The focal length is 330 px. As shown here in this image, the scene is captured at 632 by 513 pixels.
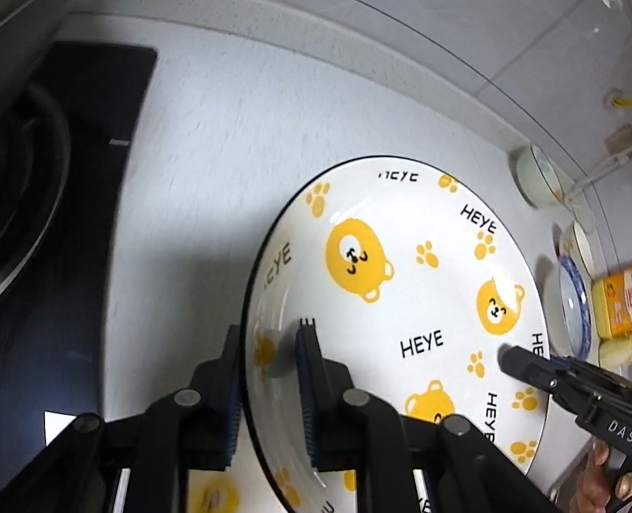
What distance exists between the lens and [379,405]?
79 millimetres

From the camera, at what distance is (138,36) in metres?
0.219

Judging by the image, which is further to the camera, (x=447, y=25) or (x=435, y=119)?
(x=435, y=119)

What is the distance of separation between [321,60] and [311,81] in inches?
2.20

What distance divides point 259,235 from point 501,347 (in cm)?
17.4

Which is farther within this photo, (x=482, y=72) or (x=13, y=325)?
(x=482, y=72)

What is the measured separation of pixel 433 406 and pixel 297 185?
0.175 metres

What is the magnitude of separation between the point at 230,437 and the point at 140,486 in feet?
0.093

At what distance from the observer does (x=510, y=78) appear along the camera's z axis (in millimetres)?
383

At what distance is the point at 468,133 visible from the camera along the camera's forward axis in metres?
0.449

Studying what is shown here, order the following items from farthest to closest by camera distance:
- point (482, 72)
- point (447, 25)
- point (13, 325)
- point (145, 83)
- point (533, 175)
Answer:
1. point (533, 175)
2. point (482, 72)
3. point (447, 25)
4. point (145, 83)
5. point (13, 325)

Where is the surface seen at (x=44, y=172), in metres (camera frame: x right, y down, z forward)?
(-0.159, -0.050, 0.145)

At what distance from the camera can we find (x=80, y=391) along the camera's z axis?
128 mm

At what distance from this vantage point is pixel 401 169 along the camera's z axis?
17.7 cm

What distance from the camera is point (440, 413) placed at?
153mm

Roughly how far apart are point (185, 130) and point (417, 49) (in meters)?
0.309

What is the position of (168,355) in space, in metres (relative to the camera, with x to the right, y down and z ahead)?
(-0.079, 0.055, 0.164)

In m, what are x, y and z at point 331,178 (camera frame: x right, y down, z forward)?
(0.008, -0.036, 0.153)

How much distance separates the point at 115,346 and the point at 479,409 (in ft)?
0.669

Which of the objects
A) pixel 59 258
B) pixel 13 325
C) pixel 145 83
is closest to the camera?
pixel 13 325

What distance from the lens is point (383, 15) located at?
0.301 m

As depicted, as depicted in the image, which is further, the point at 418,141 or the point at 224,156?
the point at 418,141

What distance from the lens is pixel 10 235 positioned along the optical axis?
126mm
